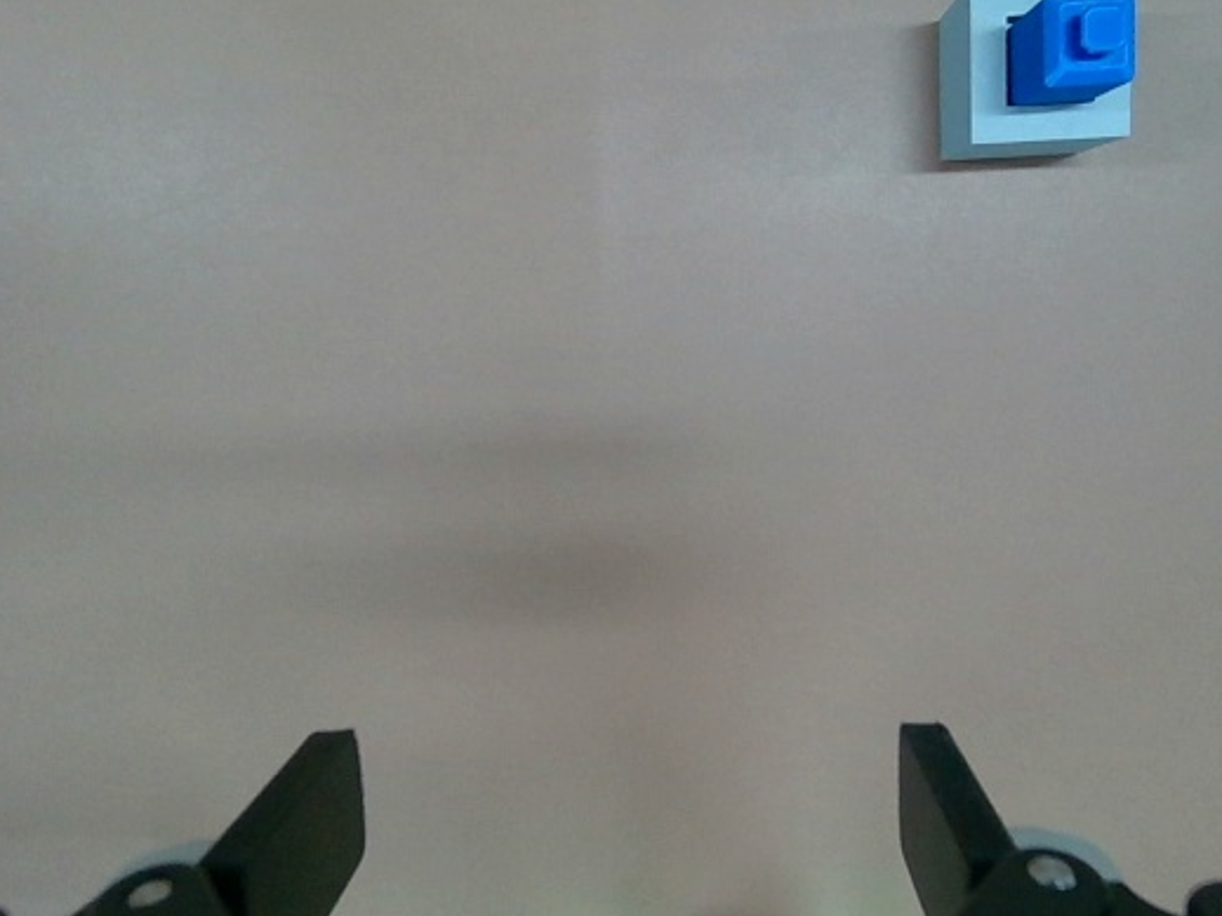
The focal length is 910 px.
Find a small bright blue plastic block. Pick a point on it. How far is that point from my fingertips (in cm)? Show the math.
Where the fingertips would meet: at (638, 720), depth ≈ 15.5 cm
Small bright blue plastic block: at (1074, 41), depth ≈ 45.8 cm
Forward = object depth - fingertip depth = 45.8 - 15.5 = 30.3 cm
Right of the fingertips ≈ 20.3 cm
Down from the fingertips ≈ -24.1 cm
Distance = √(forward² + right² + down²) = √(30.3² + 20.3² + (-24.1)²) = 43.7 cm
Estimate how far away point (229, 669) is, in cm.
66.1
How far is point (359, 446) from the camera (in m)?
0.636
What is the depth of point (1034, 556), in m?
0.625
